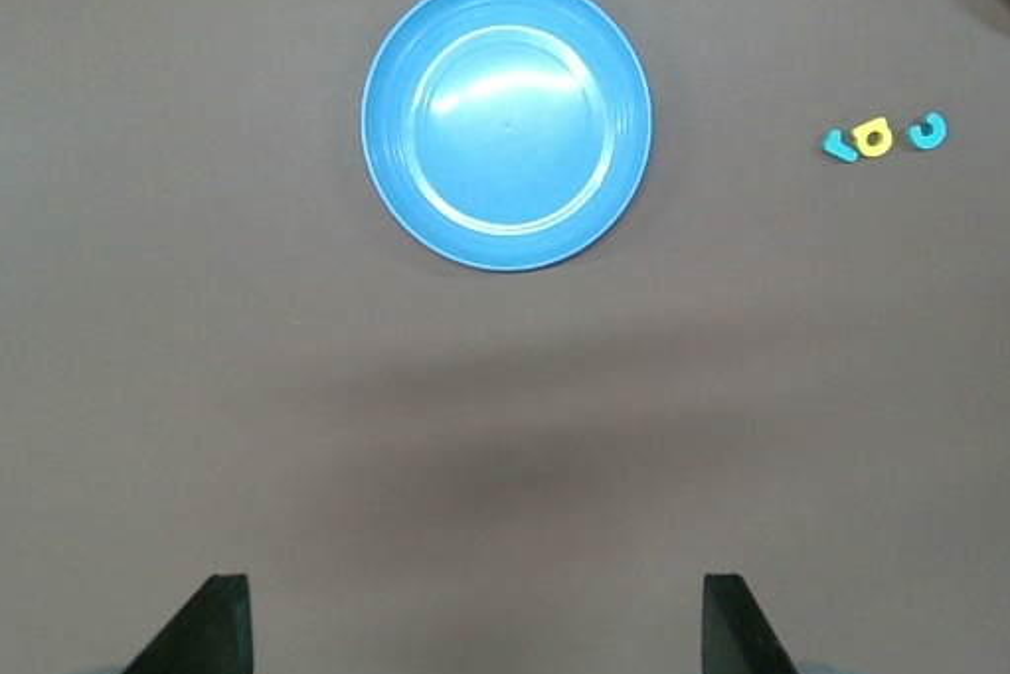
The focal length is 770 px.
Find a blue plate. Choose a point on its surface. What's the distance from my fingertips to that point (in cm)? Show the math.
Where the fingertips would meet: pixel (479, 590), depth ~ 16.4 cm
Blue plate: pixel (506, 93), depth ~ 53.6 cm
Ahead = object depth - fingertip depth = 53.6 - 16.4 = 37.2 cm
Right of the fingertips ~ -0.4 cm
Down from the fingertips ~ -20.7 cm
Straight-line distance = sqrt(ahead**2 + right**2 + down**2) = sqrt(37.2**2 + (-0.4)**2 + (-20.7)**2) = 42.6 cm
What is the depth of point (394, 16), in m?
0.533
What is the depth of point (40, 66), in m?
0.539
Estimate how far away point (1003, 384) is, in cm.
57.3
